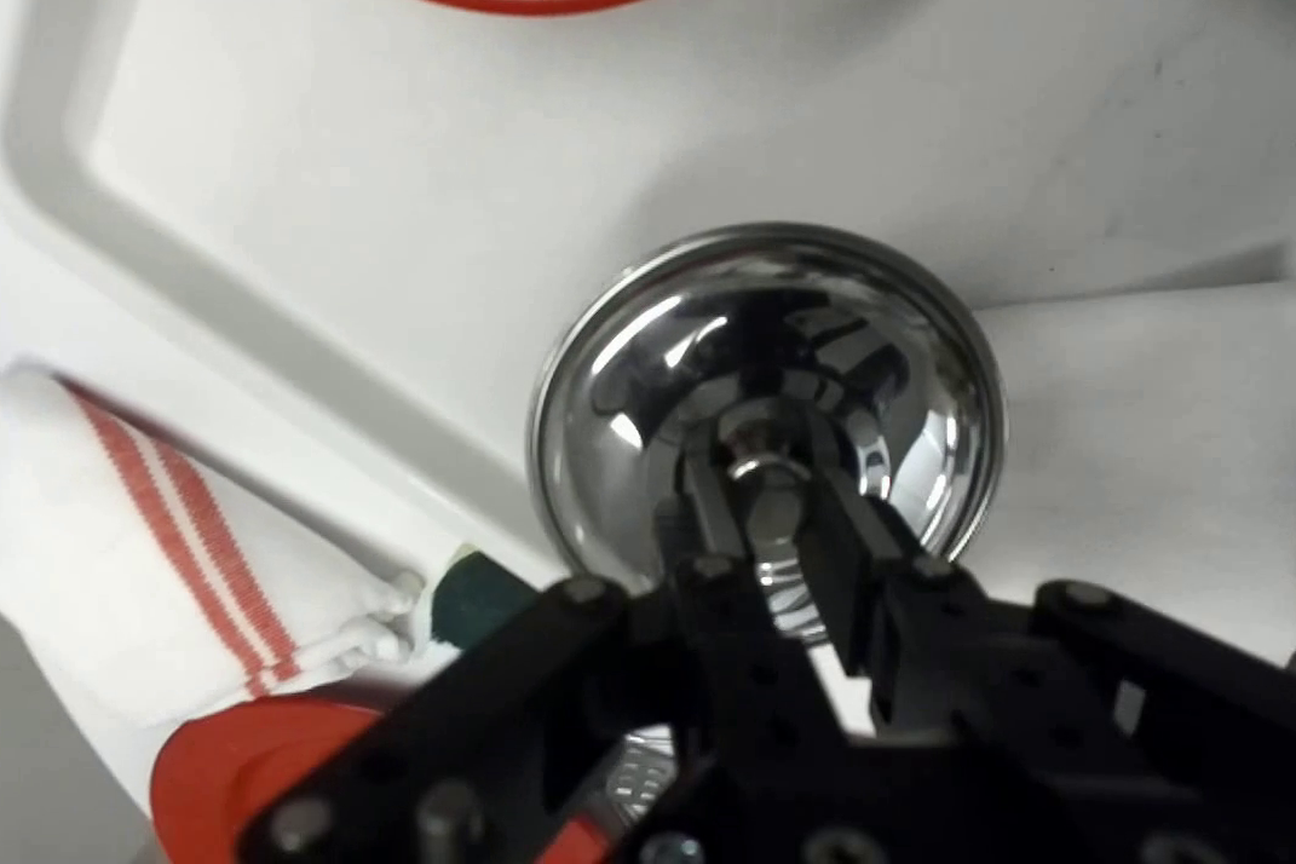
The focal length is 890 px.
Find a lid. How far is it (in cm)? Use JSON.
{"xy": [776, 311], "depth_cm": 17.1}
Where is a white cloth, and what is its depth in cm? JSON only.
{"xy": [200, 608], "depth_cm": 32.8}
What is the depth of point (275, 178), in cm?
26.2
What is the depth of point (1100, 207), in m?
0.206
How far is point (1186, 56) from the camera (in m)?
0.190
